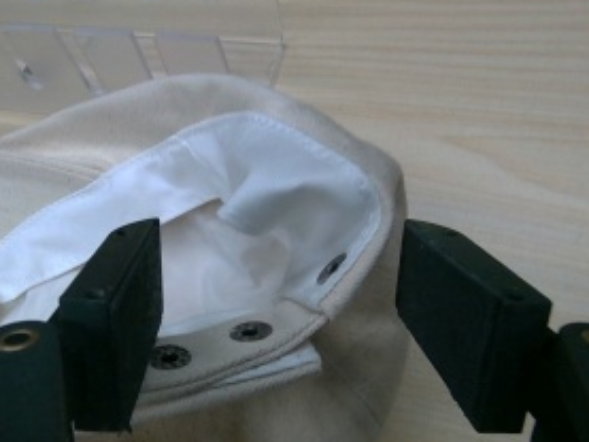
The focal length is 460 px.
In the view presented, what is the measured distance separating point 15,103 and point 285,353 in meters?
0.247

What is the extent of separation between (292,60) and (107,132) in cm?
10.4

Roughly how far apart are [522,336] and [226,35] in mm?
222

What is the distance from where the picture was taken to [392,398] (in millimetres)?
172

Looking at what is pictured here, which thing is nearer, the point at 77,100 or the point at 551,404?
the point at 551,404

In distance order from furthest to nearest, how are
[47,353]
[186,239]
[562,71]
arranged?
1. [562,71]
2. [186,239]
3. [47,353]

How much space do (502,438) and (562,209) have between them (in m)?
0.092

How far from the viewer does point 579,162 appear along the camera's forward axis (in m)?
0.205

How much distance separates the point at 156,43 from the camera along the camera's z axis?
17.7 cm

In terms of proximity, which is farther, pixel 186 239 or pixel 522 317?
pixel 186 239

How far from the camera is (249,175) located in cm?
16.0

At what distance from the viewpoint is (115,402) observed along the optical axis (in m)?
0.068

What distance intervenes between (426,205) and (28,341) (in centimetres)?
17.2

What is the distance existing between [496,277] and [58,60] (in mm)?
204

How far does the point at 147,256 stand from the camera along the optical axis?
0.286 ft

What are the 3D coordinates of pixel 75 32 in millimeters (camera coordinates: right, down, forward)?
(-90, -78, 181)

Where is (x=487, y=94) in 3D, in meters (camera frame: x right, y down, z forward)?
(0.088, -0.058, 0.223)

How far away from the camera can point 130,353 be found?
7.3cm

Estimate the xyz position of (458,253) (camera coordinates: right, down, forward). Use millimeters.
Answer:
(29, 6, 88)

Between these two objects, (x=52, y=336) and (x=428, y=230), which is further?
(x=428, y=230)

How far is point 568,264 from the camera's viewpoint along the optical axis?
18.8 cm

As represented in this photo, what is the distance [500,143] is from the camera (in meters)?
0.212

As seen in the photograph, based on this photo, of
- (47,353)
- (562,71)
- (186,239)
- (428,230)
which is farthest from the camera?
(562,71)
